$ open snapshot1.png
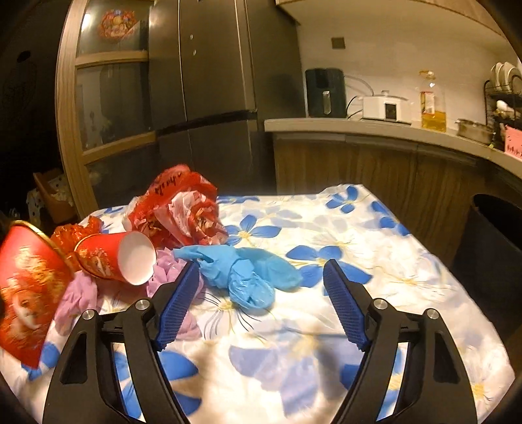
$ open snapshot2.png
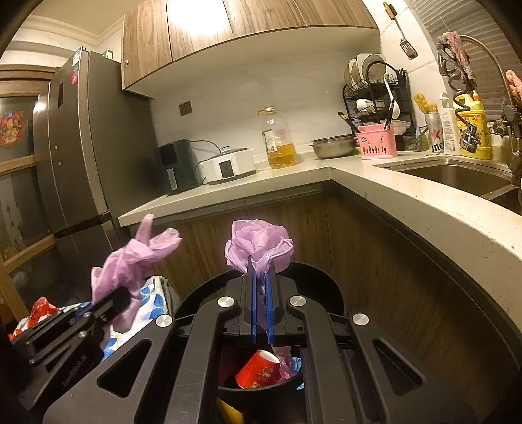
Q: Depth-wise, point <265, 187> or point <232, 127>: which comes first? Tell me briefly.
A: Point <265, 187> is nearer.
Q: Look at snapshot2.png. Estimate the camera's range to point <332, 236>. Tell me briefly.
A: Its depth is about 77.5cm.
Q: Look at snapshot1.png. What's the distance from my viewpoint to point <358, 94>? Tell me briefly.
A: 98.0cm, roughly.
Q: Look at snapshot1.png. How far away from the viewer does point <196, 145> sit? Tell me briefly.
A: Somewhere near 92.3cm.
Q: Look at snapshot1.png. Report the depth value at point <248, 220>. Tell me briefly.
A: Depth: 33.3cm.
